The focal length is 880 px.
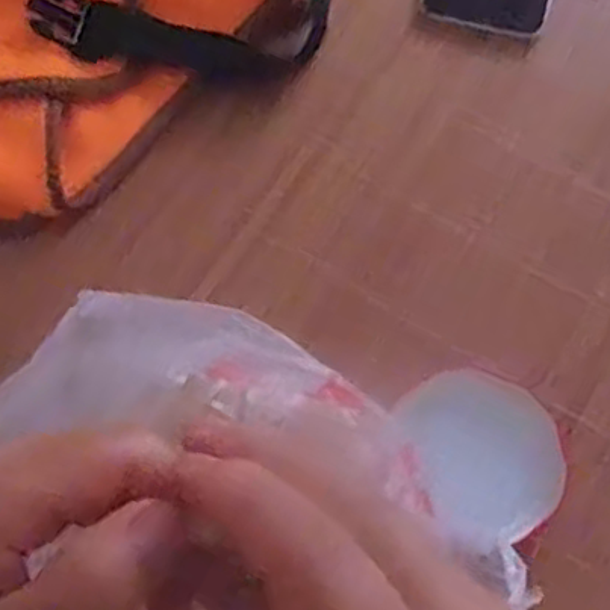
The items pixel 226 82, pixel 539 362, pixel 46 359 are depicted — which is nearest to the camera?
pixel 46 359

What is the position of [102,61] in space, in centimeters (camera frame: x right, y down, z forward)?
(-11.3, -13.5, 48.3)

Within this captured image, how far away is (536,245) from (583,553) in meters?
0.153

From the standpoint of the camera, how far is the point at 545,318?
45.1 cm

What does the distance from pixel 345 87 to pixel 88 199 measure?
6.20 inches

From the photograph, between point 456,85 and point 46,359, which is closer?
point 46,359

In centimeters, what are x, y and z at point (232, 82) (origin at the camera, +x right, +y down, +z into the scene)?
(-4.2, -12.4, 49.4)

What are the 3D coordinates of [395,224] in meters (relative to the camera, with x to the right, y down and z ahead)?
(0.045, -0.041, 0.462)

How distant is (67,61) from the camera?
47.5 cm

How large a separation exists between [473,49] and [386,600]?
1.321 ft

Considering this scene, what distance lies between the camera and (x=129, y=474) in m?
0.211

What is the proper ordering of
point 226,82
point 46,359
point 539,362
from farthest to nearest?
point 226,82, point 539,362, point 46,359

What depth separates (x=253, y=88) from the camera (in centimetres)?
49.4

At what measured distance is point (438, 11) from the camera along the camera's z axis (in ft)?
1.735

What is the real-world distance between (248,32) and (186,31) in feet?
0.117

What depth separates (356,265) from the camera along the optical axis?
452 mm

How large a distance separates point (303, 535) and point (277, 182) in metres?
0.305

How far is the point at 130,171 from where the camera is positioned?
466 mm

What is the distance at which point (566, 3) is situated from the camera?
53.0cm

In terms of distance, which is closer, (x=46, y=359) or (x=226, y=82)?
(x=46, y=359)

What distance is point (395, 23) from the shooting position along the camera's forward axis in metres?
0.522
